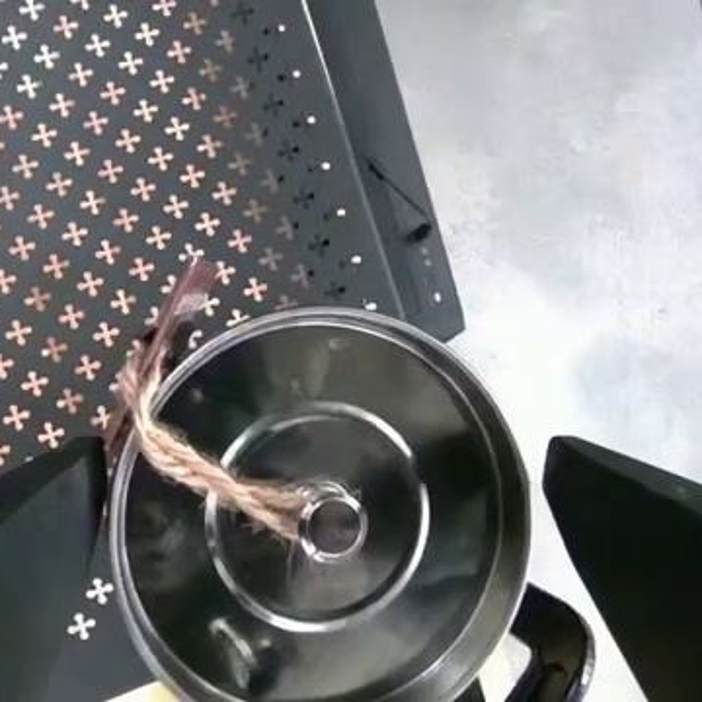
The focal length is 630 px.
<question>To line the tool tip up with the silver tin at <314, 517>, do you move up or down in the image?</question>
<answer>down</answer>
